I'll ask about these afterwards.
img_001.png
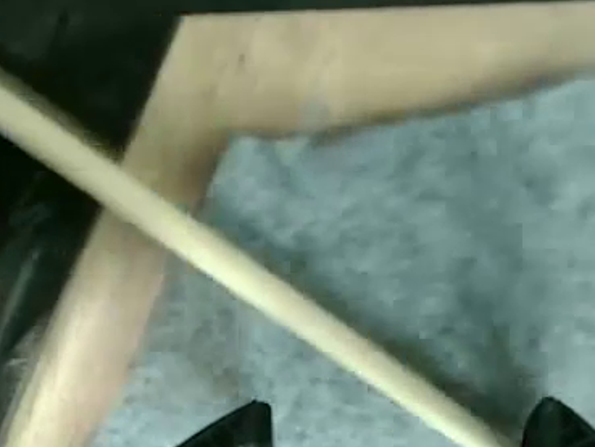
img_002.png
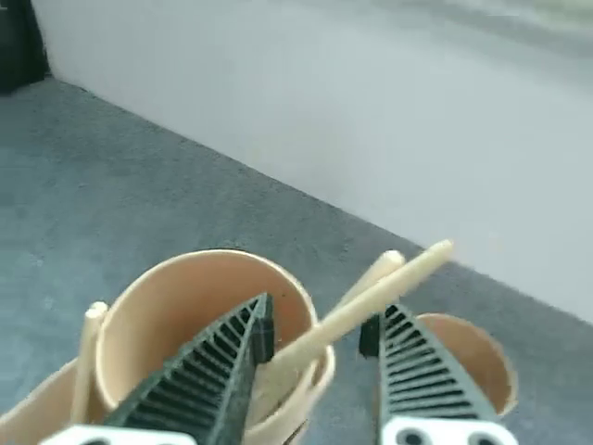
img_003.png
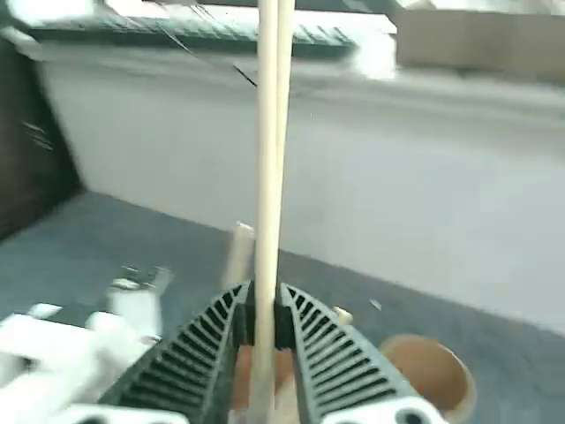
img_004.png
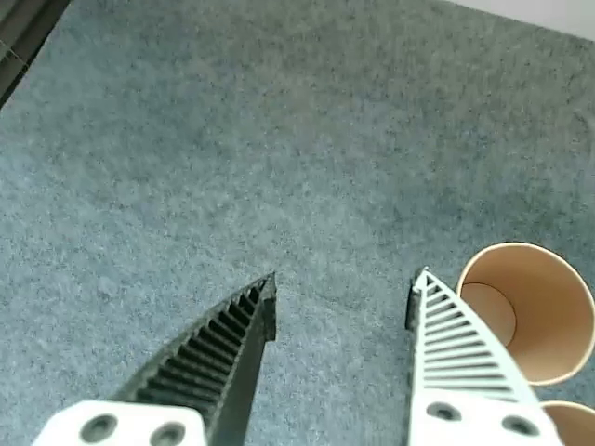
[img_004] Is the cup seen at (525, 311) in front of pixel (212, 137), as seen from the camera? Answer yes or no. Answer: yes
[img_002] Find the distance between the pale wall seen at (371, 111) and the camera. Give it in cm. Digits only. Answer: 42.7
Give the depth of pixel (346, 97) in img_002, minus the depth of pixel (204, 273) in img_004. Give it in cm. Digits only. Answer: 9.3
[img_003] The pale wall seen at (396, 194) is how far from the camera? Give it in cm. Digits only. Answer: 50.1
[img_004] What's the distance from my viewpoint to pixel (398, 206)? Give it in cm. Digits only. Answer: 33.6
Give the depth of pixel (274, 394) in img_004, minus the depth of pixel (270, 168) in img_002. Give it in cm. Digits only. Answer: -22.5
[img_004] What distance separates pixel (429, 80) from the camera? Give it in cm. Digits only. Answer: 36.2
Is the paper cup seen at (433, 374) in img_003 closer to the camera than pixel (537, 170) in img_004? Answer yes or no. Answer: no
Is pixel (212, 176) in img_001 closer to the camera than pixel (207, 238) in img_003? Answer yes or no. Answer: yes
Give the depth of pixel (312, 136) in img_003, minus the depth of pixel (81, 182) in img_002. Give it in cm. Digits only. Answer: 6.8
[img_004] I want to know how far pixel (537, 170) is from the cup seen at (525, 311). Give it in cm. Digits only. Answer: 11.4
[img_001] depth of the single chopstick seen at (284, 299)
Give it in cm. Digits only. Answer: 11.9
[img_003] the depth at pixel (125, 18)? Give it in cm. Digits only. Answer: 53.3
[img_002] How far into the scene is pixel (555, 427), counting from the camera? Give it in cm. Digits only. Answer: 34.0
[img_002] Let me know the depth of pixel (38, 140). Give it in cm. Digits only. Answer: 47.6
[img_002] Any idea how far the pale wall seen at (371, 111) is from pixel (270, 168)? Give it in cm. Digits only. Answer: 16.0
